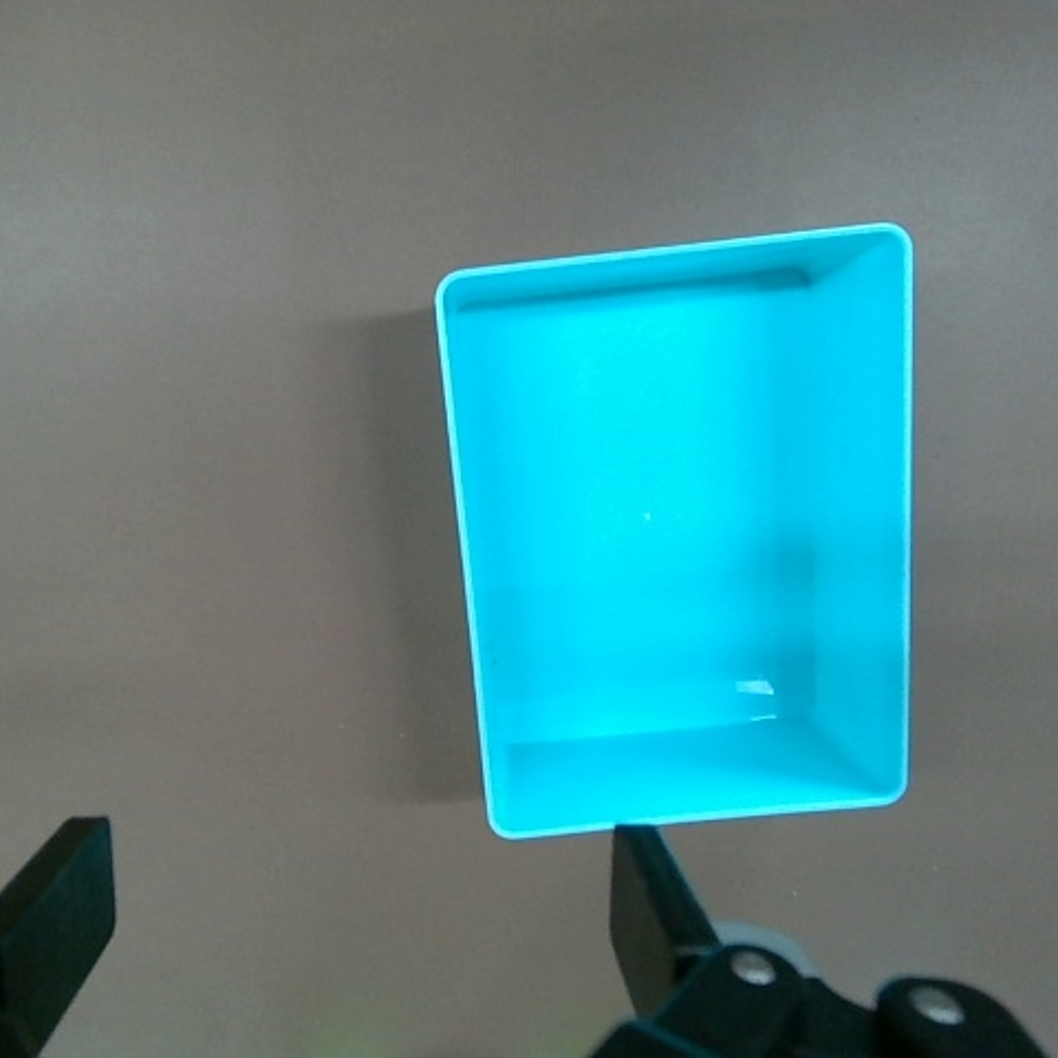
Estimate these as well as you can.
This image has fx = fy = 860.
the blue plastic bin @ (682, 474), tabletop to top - 100 mm
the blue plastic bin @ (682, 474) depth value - 550 mm
